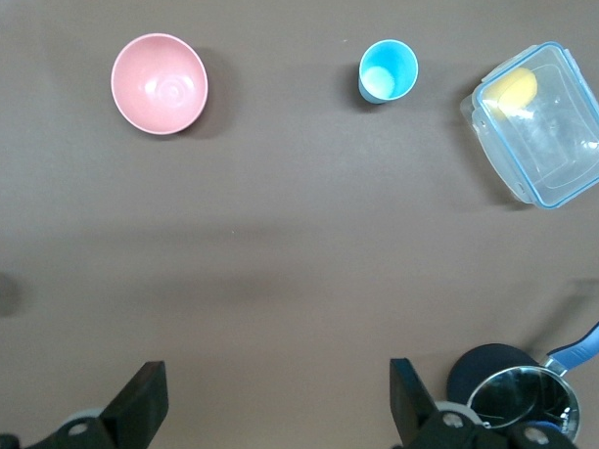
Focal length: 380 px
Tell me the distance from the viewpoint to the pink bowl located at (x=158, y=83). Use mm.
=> around 560 millimetres
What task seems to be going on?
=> The gripper seems to be about to handle or sort kitchen items, though it's not clear which one.
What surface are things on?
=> A plain grey-brown surface
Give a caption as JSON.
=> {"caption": "A pink bowl, a blue cup, a clear container with a yellow item and a dark pot, seen from above near a black gripper"}
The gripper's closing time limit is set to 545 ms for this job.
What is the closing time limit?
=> The closing time limit is 545 ms.
